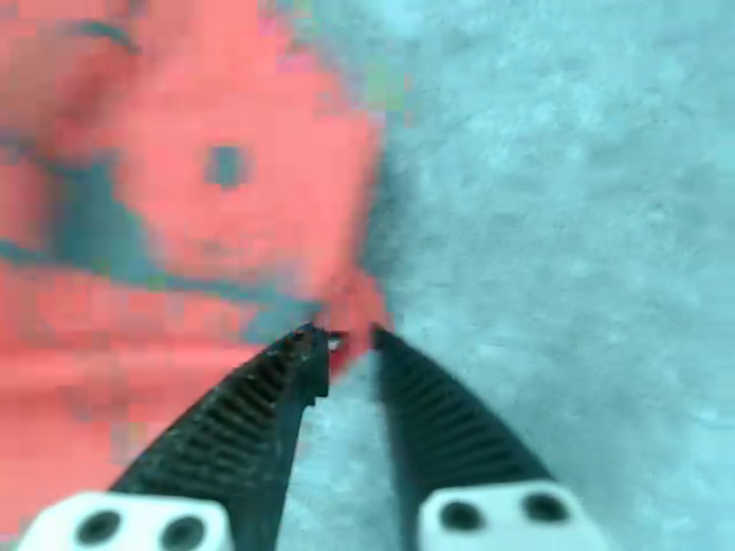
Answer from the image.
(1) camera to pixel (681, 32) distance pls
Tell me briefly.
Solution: Somewhere near 14.9 cm.
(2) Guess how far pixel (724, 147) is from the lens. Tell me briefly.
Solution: Its depth is about 15.8 cm.
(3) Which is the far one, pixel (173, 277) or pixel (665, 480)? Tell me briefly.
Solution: Pixel (665, 480).
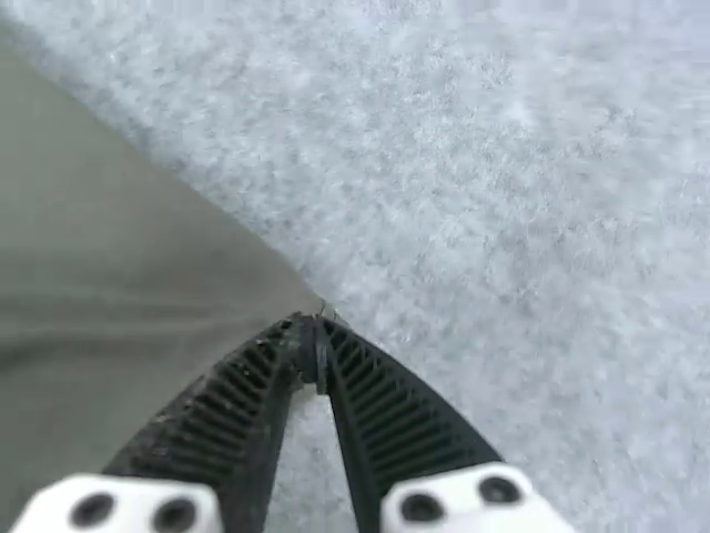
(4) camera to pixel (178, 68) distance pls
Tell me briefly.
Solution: Somewhere near 19.1 cm.
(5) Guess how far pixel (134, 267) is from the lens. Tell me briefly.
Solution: Its depth is about 19.2 cm.
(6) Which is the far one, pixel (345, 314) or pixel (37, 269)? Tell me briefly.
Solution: Pixel (345, 314).
